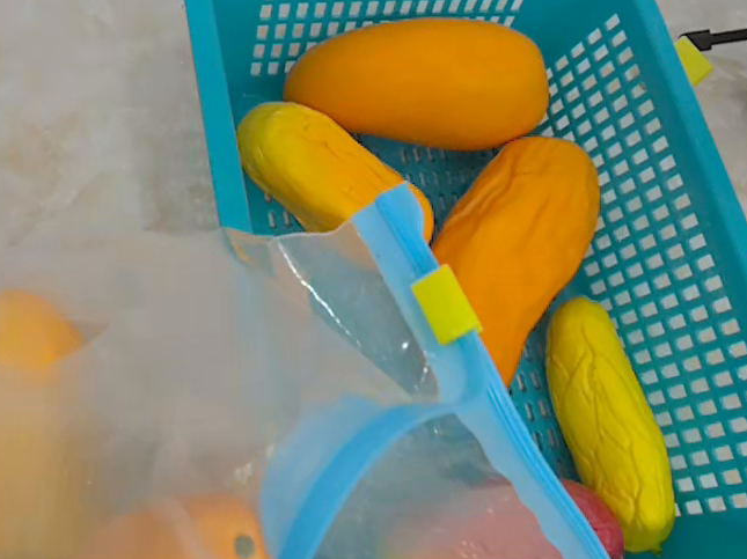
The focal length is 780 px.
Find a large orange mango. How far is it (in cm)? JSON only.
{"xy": [444, 83], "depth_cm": 41.2}
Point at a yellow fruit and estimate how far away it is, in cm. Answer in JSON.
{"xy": [606, 417], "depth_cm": 39.7}
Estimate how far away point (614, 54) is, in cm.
44.4
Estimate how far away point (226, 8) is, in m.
0.389
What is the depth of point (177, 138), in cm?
44.9
